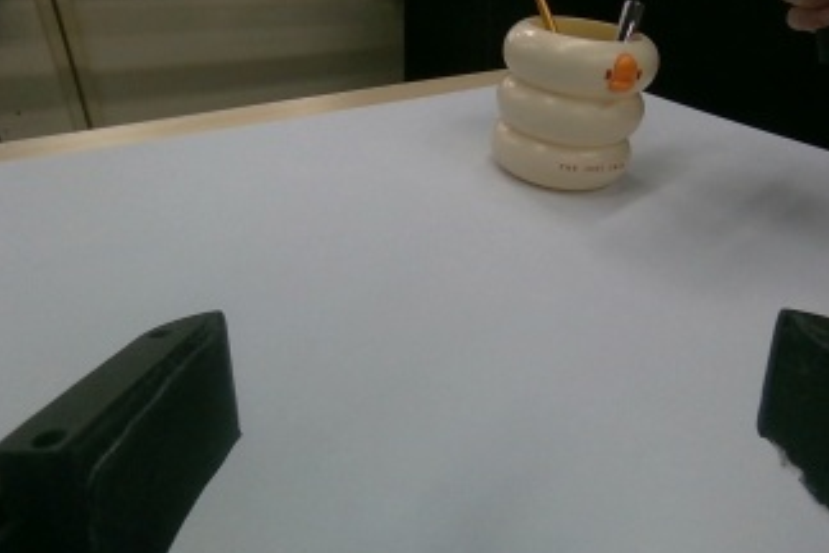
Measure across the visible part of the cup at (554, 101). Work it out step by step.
True span ≈ 9.6 cm
Edge pixels: (497, 92), (641, 115)
Apparent span = √((641 - 497)² + (115 - 92)²) = 146 px
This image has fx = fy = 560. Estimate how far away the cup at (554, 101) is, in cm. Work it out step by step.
Depth = focal length · true span / apparent span = 560 · 9.6 / 146 = 36.8 cm
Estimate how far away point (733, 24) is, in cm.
90.2
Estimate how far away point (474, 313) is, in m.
0.263
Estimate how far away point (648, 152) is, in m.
0.464
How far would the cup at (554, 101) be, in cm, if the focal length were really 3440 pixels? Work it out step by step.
Depth = focal length · true span / apparent span = 3440 · 9.6 / 146 = 226.2 cm
